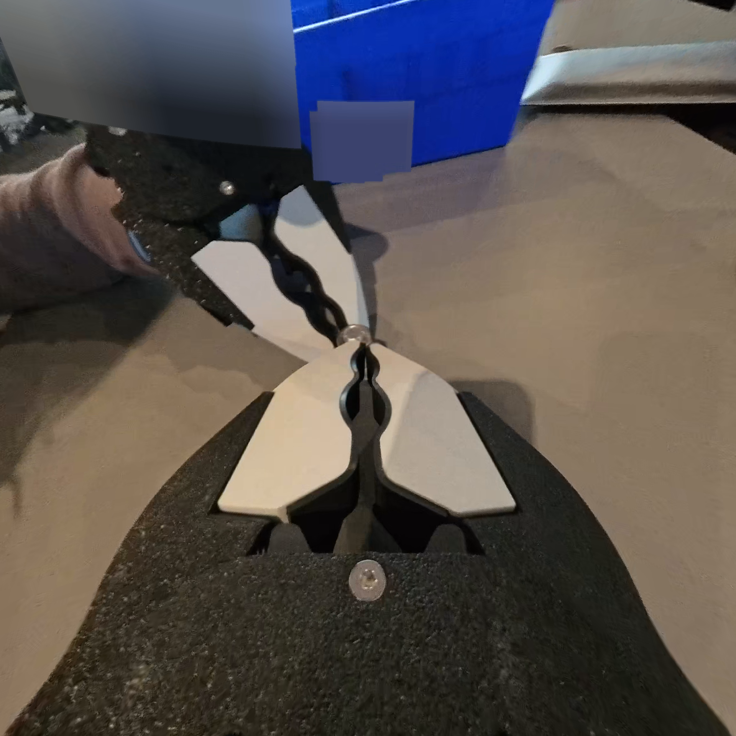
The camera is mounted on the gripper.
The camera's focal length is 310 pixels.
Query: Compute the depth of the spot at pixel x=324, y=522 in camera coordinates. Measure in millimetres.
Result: About 71 millimetres.
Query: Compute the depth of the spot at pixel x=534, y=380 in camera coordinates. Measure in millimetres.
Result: About 163 millimetres.
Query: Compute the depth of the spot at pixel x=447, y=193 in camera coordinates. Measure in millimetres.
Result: About 256 millimetres.
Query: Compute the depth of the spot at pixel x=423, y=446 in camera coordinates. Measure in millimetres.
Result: About 77 millimetres.
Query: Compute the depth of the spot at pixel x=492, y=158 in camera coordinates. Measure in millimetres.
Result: About 270 millimetres.
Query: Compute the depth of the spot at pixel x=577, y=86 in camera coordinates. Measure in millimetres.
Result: About 281 millimetres.
